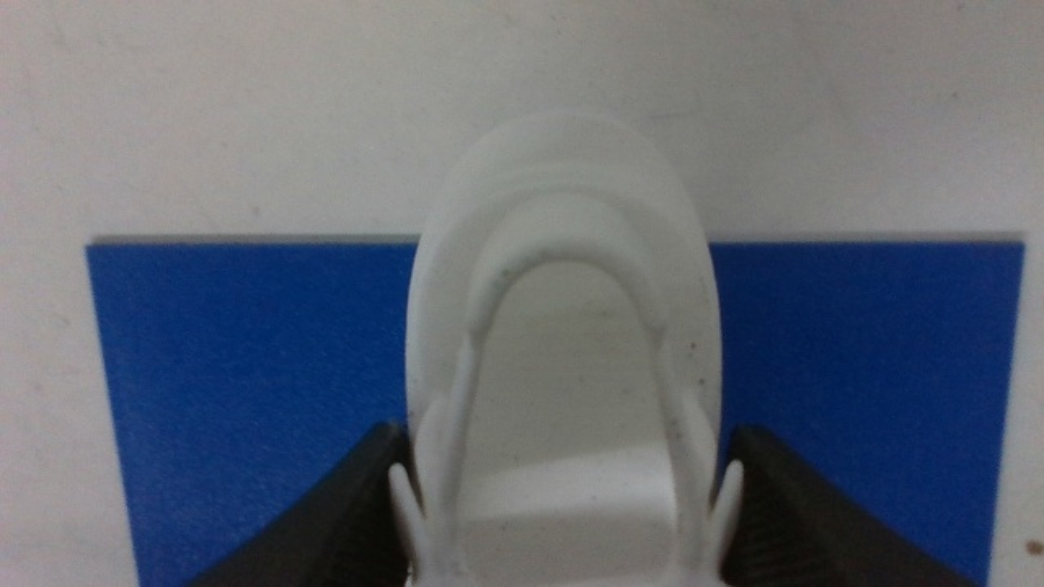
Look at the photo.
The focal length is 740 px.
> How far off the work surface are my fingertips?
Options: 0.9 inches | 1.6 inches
1.6 inches
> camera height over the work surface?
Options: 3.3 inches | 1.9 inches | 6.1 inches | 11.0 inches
6.1 inches
